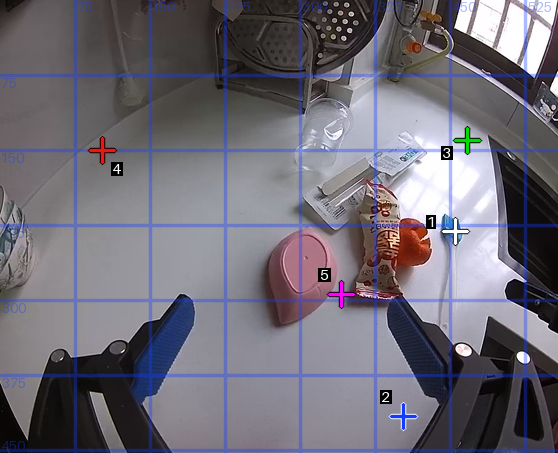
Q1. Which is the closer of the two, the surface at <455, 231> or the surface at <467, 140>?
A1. The surface at <455, 231>

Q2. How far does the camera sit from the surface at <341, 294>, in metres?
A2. 0.212 metres

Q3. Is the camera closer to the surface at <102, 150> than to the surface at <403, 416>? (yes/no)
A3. No

